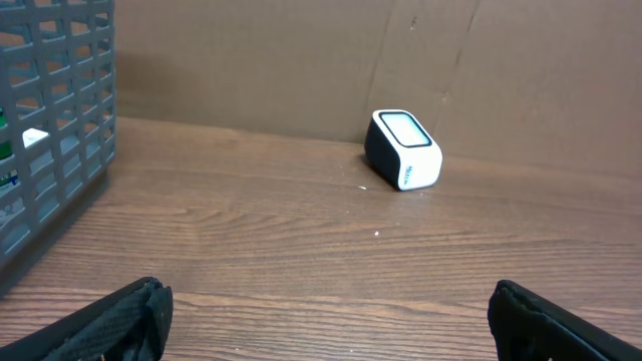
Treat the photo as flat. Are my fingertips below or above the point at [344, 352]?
above
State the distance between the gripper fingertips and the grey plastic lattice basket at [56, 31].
0.285m
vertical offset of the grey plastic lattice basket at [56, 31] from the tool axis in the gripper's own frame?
up 0.067m
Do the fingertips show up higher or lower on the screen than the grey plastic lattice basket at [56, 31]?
lower
